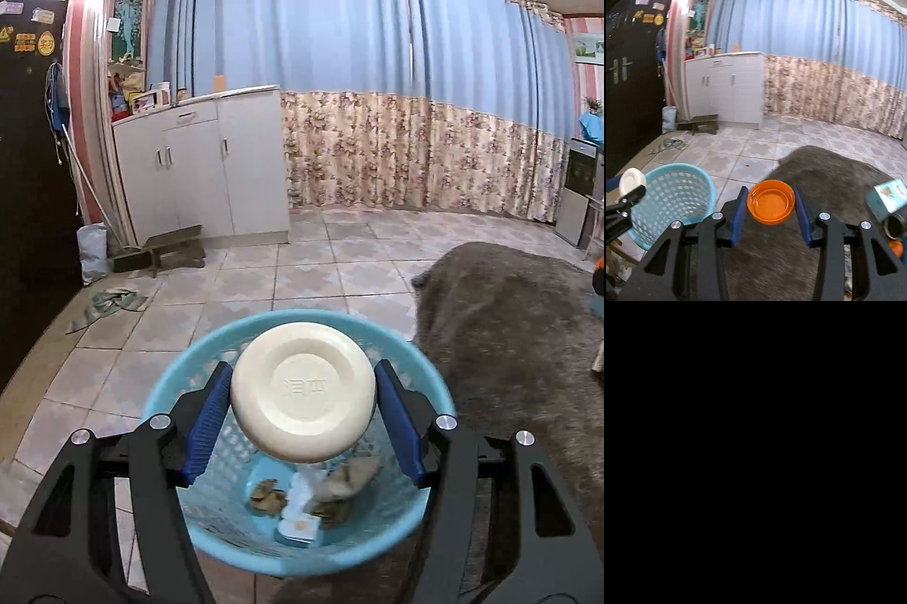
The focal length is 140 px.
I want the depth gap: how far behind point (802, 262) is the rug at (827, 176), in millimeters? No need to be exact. 149
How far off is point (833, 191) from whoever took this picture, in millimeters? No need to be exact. 270
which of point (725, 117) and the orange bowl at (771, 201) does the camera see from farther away point (725, 117)
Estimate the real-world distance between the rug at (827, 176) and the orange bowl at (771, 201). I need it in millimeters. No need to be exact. 252
